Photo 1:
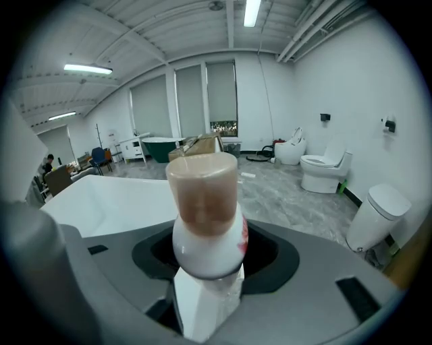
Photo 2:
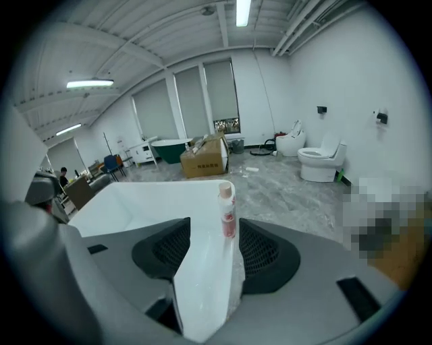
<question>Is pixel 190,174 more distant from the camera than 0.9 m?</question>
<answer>Yes.</answer>
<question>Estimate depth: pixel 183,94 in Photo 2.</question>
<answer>2.53 m.</answer>
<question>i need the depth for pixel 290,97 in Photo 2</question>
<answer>1.99 m.</answer>
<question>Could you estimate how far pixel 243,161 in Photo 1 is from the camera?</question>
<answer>2.30 m.</answer>
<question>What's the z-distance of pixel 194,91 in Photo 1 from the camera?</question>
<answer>2.39 m.</answer>
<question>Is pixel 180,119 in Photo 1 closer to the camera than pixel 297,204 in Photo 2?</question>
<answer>No.</answer>
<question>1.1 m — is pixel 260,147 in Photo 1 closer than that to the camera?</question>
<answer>No.</answer>
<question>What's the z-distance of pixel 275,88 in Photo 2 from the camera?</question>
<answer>2.02 m.</answer>
